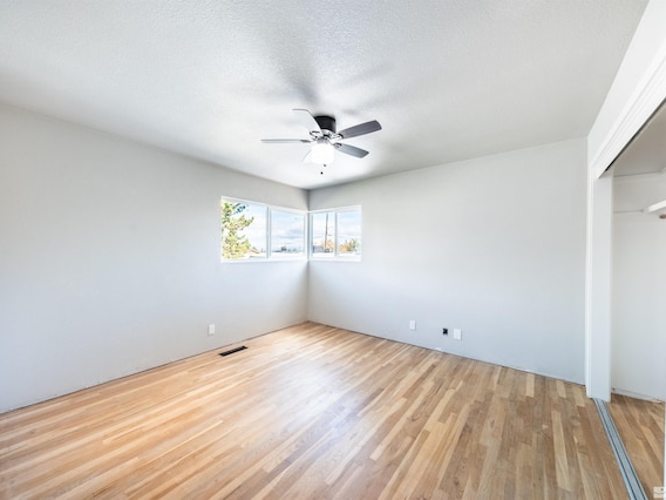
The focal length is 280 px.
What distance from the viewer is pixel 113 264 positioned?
2819 millimetres

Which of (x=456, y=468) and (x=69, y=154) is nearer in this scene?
(x=456, y=468)

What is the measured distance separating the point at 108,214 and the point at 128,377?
67.9 inches

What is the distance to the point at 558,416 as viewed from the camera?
7.70ft

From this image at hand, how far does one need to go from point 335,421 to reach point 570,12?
293cm

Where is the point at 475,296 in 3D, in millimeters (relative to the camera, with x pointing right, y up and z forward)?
(1774, -579, 3512)

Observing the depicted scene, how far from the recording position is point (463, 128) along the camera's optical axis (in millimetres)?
2692

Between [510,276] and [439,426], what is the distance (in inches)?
77.5

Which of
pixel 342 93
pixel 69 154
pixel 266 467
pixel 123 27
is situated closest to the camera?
pixel 123 27

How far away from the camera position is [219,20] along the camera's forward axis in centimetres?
142

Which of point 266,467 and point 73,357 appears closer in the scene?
point 266,467

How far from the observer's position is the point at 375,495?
61.4 inches

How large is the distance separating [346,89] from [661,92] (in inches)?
63.6

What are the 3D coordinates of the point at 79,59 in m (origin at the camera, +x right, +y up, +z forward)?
(-1.60, 1.20, 1.69)

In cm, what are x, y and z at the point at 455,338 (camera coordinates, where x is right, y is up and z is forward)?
(159, -116, 366)

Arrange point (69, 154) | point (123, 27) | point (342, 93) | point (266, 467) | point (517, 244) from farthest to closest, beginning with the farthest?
1. point (517, 244)
2. point (69, 154)
3. point (342, 93)
4. point (266, 467)
5. point (123, 27)

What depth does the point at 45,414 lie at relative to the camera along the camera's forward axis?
2.19m

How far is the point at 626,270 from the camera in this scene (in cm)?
270

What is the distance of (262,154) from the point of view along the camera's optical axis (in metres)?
3.33

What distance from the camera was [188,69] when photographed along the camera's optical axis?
1.81m

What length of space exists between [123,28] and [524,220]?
382 cm

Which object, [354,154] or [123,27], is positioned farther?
[354,154]

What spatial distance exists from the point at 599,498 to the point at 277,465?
1.85m
